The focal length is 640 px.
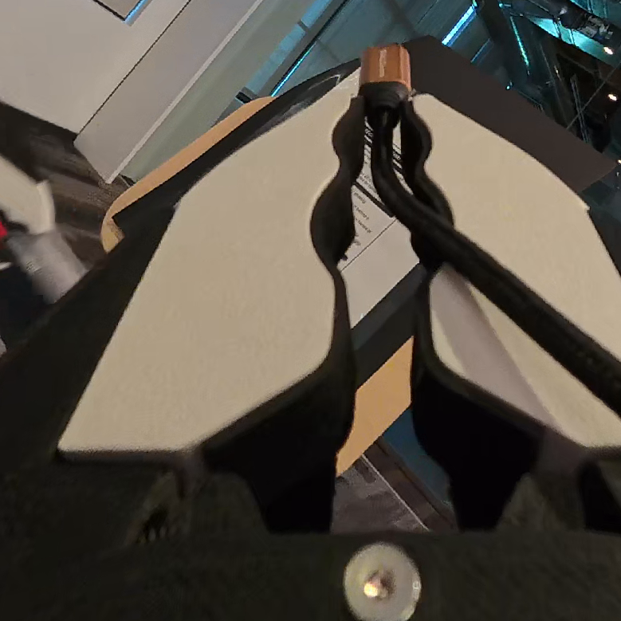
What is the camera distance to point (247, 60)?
373.5 centimetres

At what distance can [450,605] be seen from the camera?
56 millimetres

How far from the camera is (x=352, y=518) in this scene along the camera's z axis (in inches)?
101.73

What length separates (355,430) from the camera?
531 mm

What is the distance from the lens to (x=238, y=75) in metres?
3.76

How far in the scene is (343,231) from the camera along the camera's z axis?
104 mm

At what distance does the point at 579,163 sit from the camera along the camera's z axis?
620 mm
